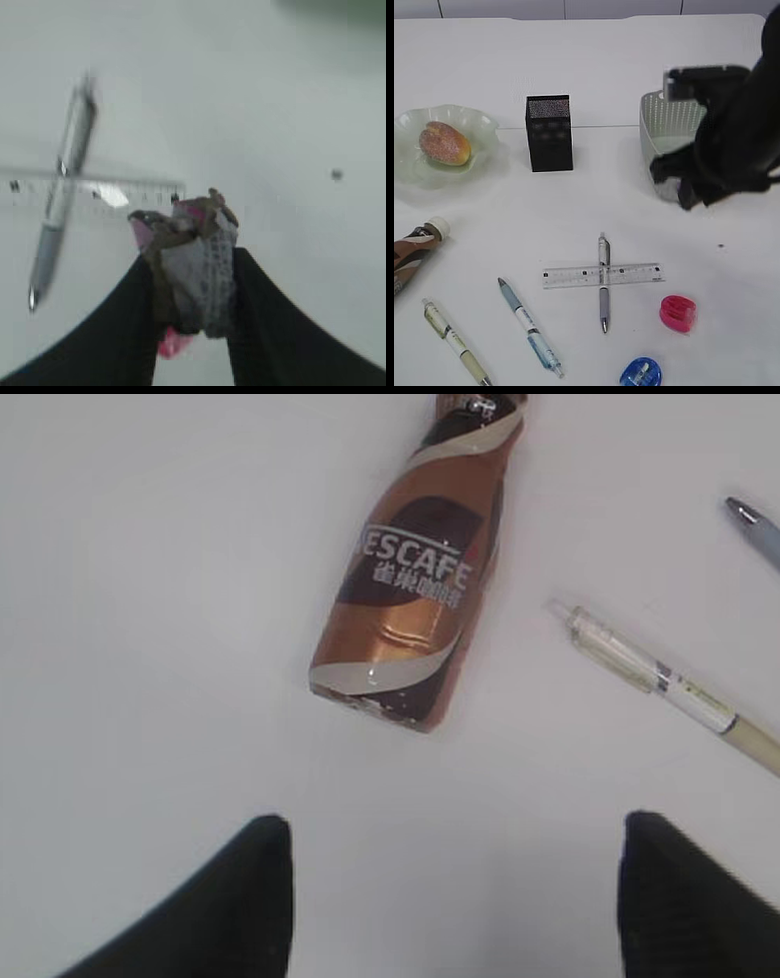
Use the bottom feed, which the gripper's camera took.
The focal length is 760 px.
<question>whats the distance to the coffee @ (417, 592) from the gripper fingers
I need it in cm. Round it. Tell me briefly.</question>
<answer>From the fingertips, the distance to the coffee @ (417, 592) comes to 18 centimeters.</answer>
